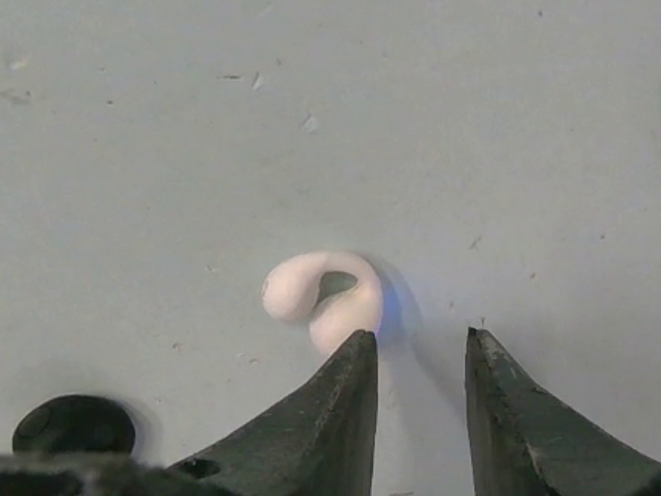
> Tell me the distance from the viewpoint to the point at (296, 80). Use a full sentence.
The camera's distance to the point at (296, 80) comes out to 0.136 m.
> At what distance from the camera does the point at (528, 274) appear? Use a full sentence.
In camera coordinates, the point at (528, 274) has a depth of 0.166 m.
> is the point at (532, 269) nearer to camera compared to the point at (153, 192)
no
